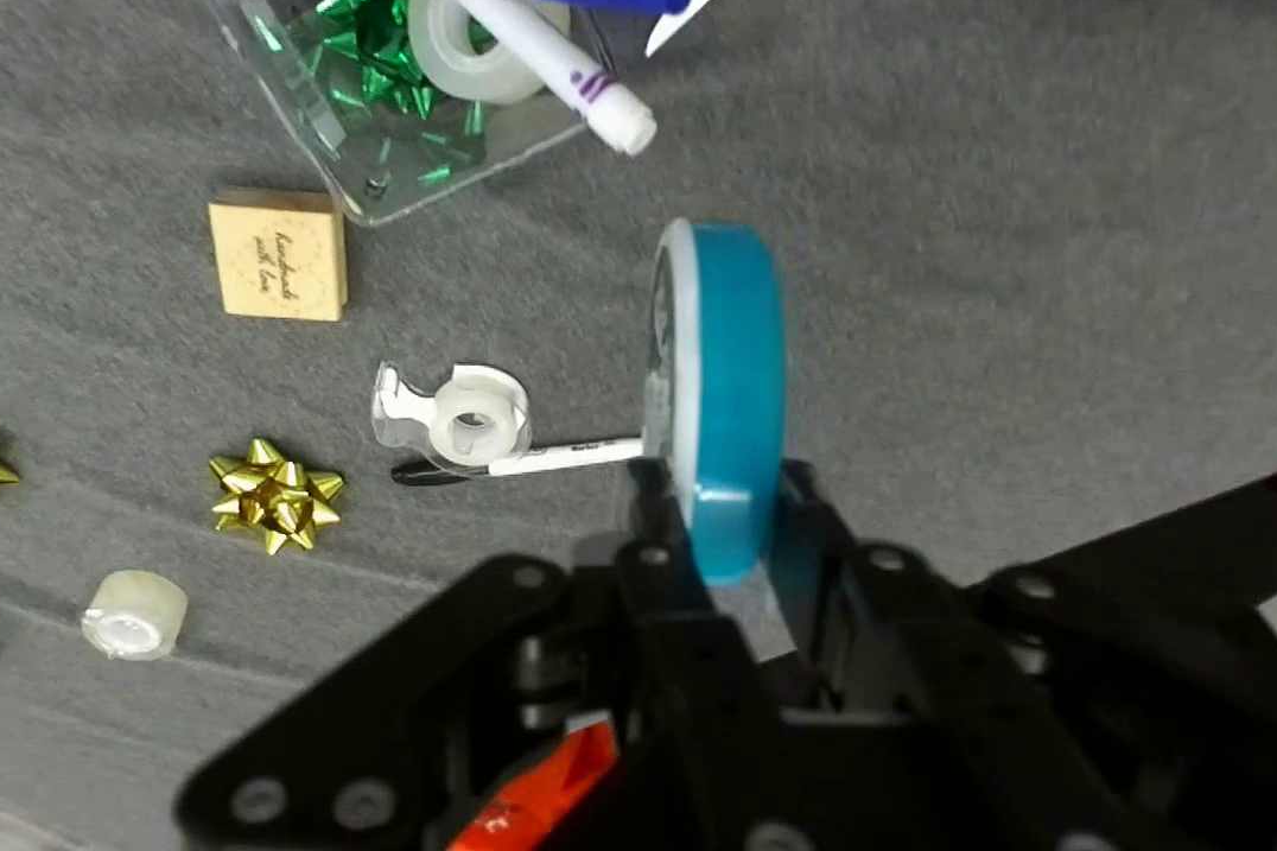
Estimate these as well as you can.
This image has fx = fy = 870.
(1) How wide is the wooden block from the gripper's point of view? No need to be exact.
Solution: About 5 centimeters
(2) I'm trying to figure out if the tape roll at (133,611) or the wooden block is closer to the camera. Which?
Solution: The wooden block
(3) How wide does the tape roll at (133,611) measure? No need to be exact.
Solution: About 5 centimeters
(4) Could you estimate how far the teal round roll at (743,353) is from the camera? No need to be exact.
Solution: About 16 centimeters
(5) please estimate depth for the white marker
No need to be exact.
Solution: About 46 centimeters
